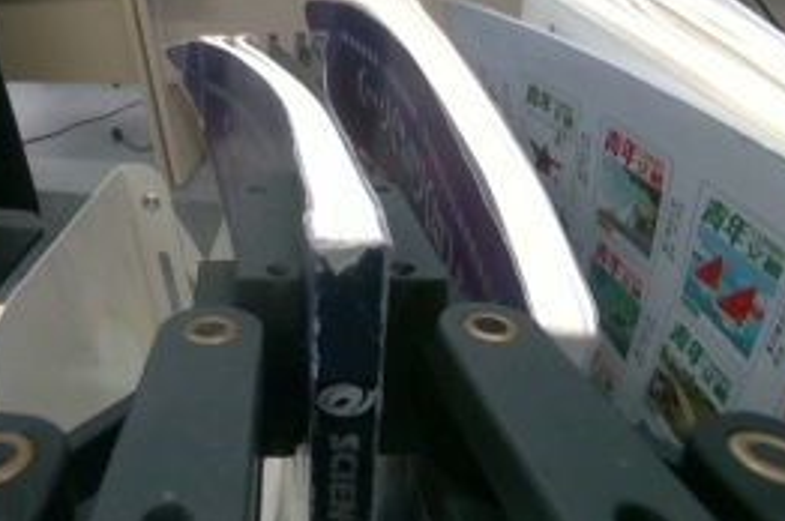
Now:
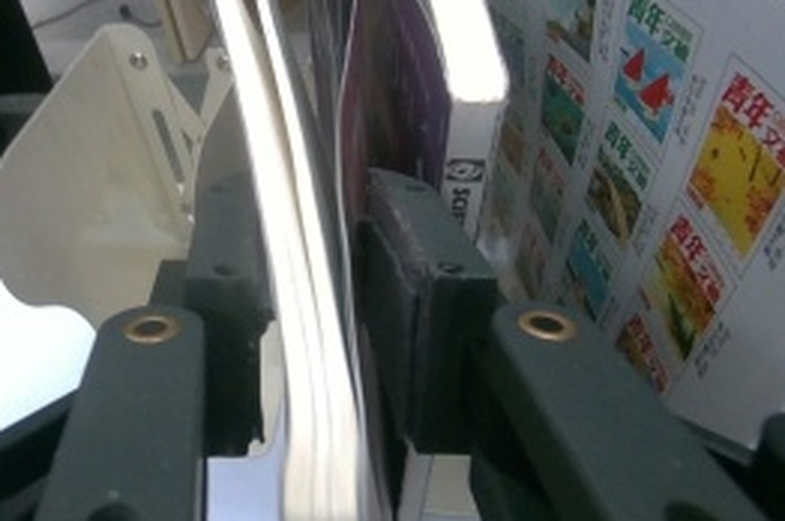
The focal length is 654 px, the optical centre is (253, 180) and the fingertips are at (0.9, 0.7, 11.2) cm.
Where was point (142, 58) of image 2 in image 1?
[154, 199]
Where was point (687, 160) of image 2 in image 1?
out of view
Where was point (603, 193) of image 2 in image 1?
[668, 396]
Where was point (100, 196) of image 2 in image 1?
[93, 332]
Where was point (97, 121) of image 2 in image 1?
[102, 258]
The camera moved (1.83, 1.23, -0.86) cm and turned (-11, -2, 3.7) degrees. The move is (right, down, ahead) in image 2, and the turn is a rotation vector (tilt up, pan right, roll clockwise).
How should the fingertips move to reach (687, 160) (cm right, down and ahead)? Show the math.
Same point in image 1: out of view, so can't triangulate
Estimated depth ~ 13.3 cm
Right of the camera = (x - centre x) * depth / focal length = (687 - 253) * 13.3 / 654 = 8.8 cm
Down from the camera = (y - centre y) * depth / focal length = (160 - 180) * 13.3 / 654 = -0.4 cm
From the fingertips = (right, down, depth) - fingertips = (8.8, -0.4, 13.3) - (0.9, 0.7, 11.2) = (7.9, -1.1, 2.1) cm
Between the fingers? no
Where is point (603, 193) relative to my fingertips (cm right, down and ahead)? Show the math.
Same point in image 1: (668, 396)
Lens distortion: small
With the camera's turn undone = (668, 396) rotated by (11, 2, -3.7) degrees = (692, 240)
Parallax in x = 692 - 603 = 89 px
Pixels from centre = 692 - 253 = 439 px
Depth = (focal length * move right - pixels from centre * move ahead) / parallax = (654 * 1.83 - 439 * (-0.86)) / 89 = (1196.82 - (-377.54)) / 89 = 1574.36 / 89 = 17.7 cm
Right of the camera = (x - centre x) * depth / focal length = (603 - 253) * 17.7 / 654 = 9.5 cm
Down from the camera = (y - centre y) * depth / focal length = (193 - 180) * 17.7 / 654 = 0.4 cm
From the fingertips = (right, down, depth) - fingertips = (9.5, 0.4, 17.7) - (0.9, 0.7, 11.2) = (8.6, -0.3, 6.5) cm
Between the fingers? no
